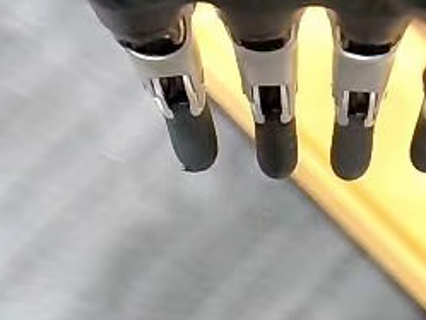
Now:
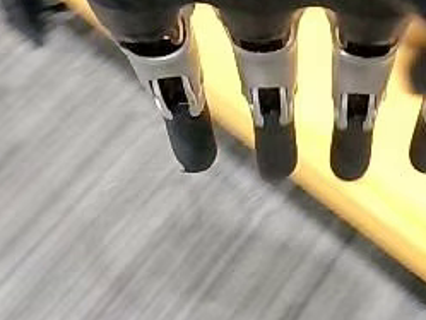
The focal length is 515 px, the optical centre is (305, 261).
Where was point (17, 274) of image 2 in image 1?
[11, 246]
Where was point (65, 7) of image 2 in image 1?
out of view
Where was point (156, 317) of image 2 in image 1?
[152, 309]
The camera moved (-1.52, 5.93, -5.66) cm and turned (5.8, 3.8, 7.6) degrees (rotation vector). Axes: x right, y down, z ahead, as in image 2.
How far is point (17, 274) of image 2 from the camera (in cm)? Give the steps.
Match in image 1: (11, 246)
Lens distortion: small
With the camera's turn undone = (11, 246) rotated by (-5.8, -3.8, -7.6) degrees = (-34, 342)
Shift in y = 342 - 274 = 68 px
Pixels from centre = 342 - 261 = 81 px
Depth = (focal length * move down - pixels from centre * move ahead) / shift = (515 * 5.93 - 81 * (-5.66)) / 68 = (3053.95 - (-458.46)) / 68 = 3512.41 / 68 = 51.7 cm
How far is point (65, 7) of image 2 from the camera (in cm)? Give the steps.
Match in image 1: out of view, so can't triangulate
Depth ≈ 59.7 cm
